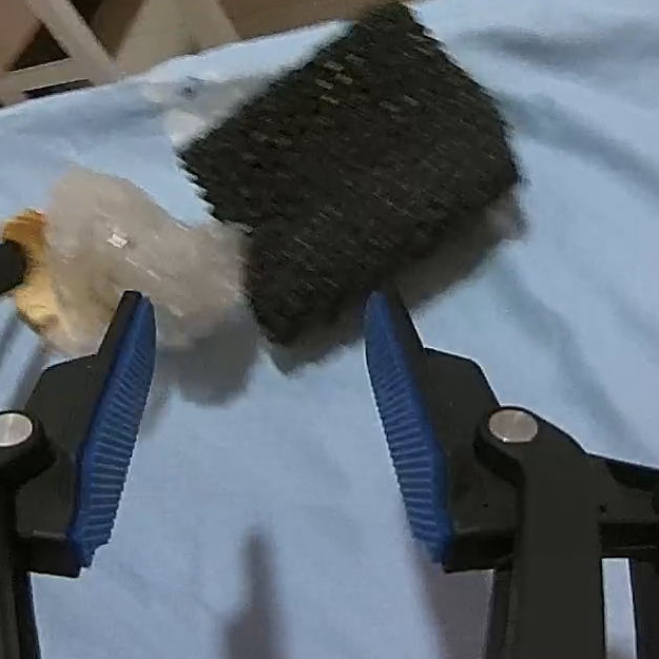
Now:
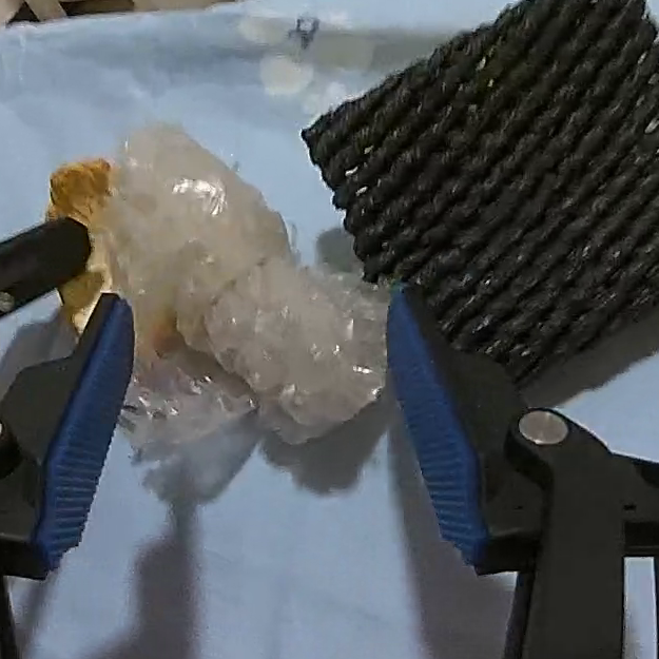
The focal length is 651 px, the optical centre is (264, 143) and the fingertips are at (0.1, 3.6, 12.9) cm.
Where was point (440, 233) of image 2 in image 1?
[276, 210]
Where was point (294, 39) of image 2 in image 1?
[183, 95]
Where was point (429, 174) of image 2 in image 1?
[264, 170]
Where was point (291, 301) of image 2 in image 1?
[182, 274]
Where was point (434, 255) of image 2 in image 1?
[273, 226]
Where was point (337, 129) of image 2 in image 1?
[199, 147]
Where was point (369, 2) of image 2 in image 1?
[237, 58]
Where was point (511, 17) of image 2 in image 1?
[318, 51]
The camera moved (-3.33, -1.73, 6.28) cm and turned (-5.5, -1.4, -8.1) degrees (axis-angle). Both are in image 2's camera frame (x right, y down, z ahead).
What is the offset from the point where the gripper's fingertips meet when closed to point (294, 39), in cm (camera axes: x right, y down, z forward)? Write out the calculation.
Same point in image 1: (183, 95)
Lens distortion: small
Without the rotation = (183, 95) rotated by (5.5, 1.4, 8.1) degrees = (210, 22)
Disparity in x = 210 - 294 = -84 px
Pixels from centre = 210 - 264 = -54 px
Depth = (focal length * move right - pixels from centre * move ahead) / disparity = (651 * (-3.33) - (-54) * 6.28) / (-84) = (-2167.83 - (-339.12)) / (-84) = -1828.71 / (-84) = 21.8 cm
Right of the camera = (x - centre x) * depth / focal length = (294 - 264) * 21.8 / 651 = 1.0 cm
Down from the camera = (y - centre y) * depth / focal length = (39 - 143) * 21.8 / 651 = -3.5 cm
Offset = (right, down, depth) - fingertips = (1.0, -3.5, 21.8) - (0.1, 3.6, 12.9) = (0.9, -7.1, 8.9) cm
Between the fingers? no
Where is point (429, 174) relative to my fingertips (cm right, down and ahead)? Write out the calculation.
Same point in image 1: (264, 170)
Lens distortion: small
Without the rotation = (264, 170) rotated by (5.5, 1.4, 8.1) degrees = (280, 109)
Disparity in x = 280 - 429 = -149 px
Pixels from centre = 280 - 264 = 16 px
Depth = (focal length * move right - pixels from centre * move ahead) / disparity = (651 * (-3.33) - 16 * 6.28) / (-149) = (-2167.83 - 100.48) / (-149) = -2268.31 / (-149) = 15.2 cm
Right of the camera = (x - centre x) * depth / focal length = (429 - 264) * 15.2 / 651 = 3.9 cm
Down from the camera = (y - centre y) * depth / focal length = (174 - 143) * 15.2 / 651 = 0.7 cm
Offset = (right, down, depth) - fingertips = (3.9, 0.7, 15.2) - (0.1, 3.6, 12.9) = (3.8, -2.9, 2.3) cm
Between the fingers? no
